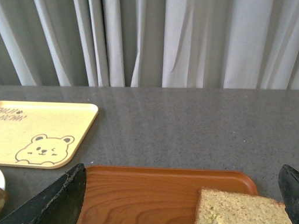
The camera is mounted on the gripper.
Prompt: how far away is the point at 199,123 from the camera in this shot
Report lengths in mm.
Response: 542

Prompt: Which of the point at 119,10 or the point at 155,196 is the shorter distance from the camera?
Response: point at 155,196

Prompt: Between the brown wooden tray located at 134,209 and the point at 121,135, which is nearer the lens?
Response: brown wooden tray located at 134,209

Prompt: What is the depth value of the point at 251,195? Report lengths in mm.
Response: 365

Prompt: I want to know how far the point at 53,83 is from the camera. Report lengths in mm.
Response: 772

